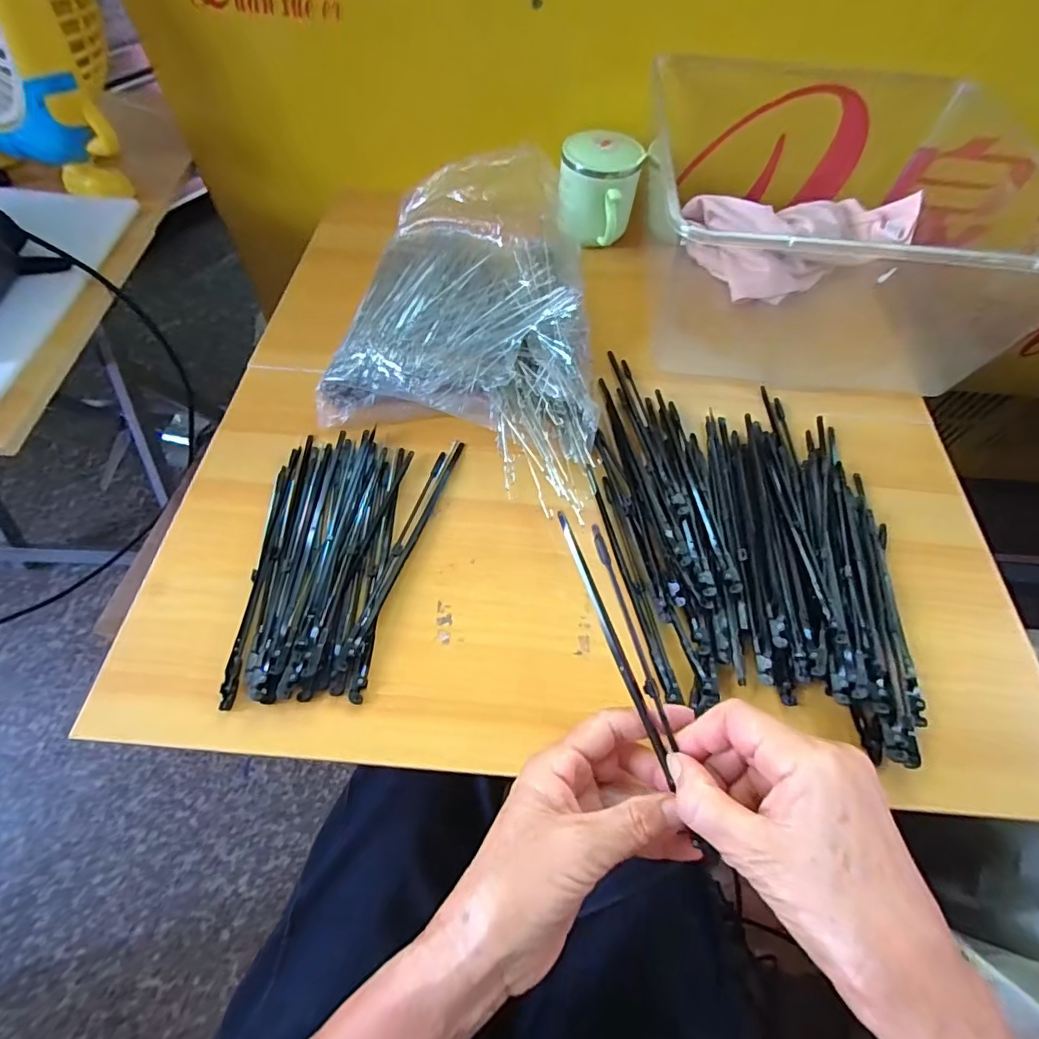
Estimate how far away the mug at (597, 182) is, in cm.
50.7
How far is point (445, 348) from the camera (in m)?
0.386
